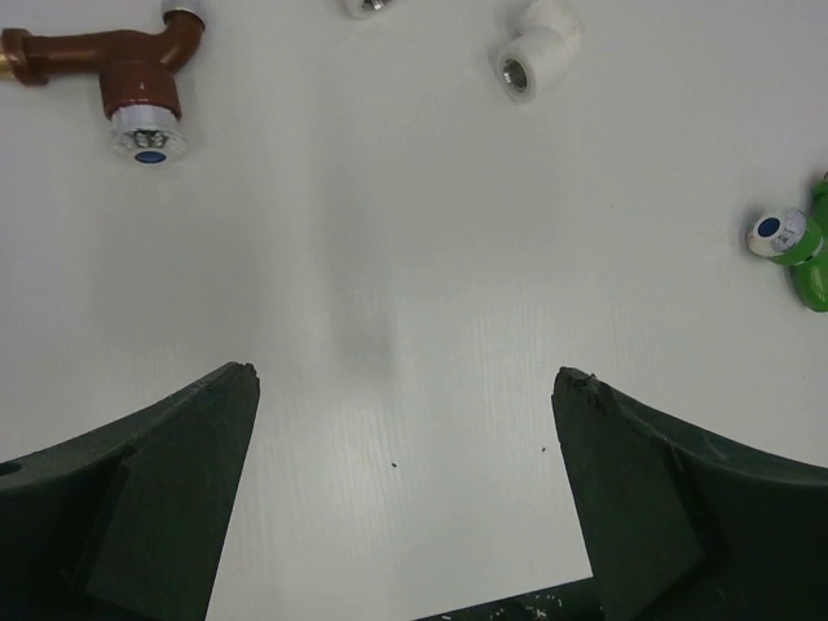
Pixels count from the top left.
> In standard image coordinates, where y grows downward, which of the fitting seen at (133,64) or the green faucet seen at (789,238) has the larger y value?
the green faucet
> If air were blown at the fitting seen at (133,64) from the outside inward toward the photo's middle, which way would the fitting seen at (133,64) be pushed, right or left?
right
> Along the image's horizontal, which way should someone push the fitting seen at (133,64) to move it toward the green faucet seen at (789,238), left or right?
right
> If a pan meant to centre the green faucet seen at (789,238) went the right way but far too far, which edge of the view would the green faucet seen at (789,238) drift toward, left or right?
left
